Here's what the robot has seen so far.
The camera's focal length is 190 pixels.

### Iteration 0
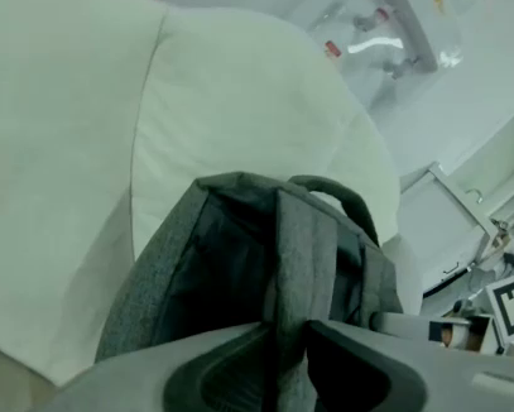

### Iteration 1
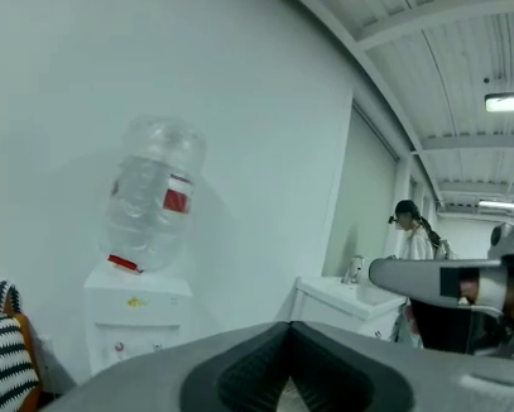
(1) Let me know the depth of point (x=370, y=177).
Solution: The image puts point (x=370, y=177) at a depth of 79 in.
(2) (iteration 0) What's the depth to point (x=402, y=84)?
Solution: Point (x=402, y=84) lies at roughly 12 in from the camera.
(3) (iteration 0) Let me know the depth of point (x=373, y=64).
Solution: In camera coordinates, point (x=373, y=64) has a depth of 11 in.
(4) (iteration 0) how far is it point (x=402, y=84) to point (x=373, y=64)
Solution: The distance from point (x=402, y=84) to point (x=373, y=64) is 3 in.
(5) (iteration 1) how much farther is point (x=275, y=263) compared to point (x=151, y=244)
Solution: Subtracting the depth of point (x=151, y=244) from that of point (x=275, y=263) gives 22 in.
